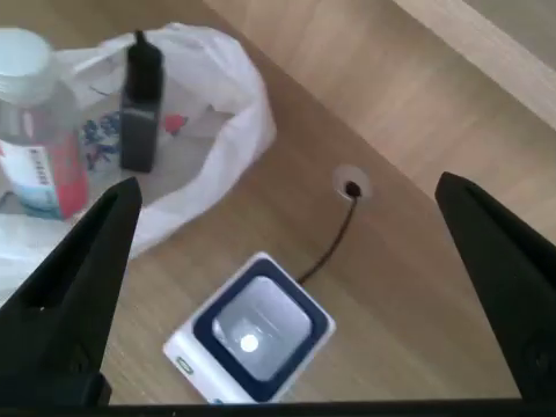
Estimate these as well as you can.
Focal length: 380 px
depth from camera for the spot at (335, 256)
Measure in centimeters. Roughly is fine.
It's 45 centimeters away.

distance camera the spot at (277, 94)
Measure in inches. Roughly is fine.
Looks like 21 inches.

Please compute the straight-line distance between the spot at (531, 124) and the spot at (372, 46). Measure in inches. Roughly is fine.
That's roughly 7 inches.

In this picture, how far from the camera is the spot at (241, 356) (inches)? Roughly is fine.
The depth is 12 inches.

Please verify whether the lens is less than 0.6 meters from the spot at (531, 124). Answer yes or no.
Yes.

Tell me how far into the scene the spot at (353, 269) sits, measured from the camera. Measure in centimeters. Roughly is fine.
About 45 centimeters from the camera.

